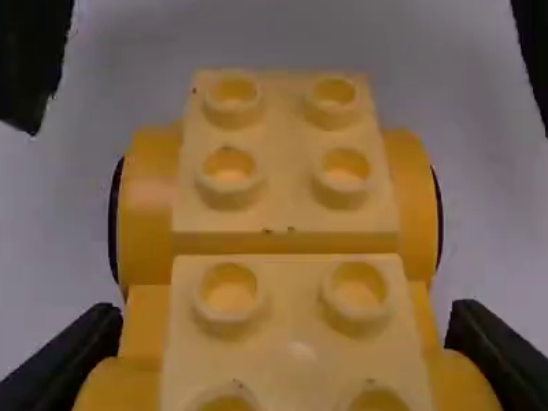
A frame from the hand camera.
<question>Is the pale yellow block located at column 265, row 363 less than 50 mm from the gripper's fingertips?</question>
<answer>yes</answer>
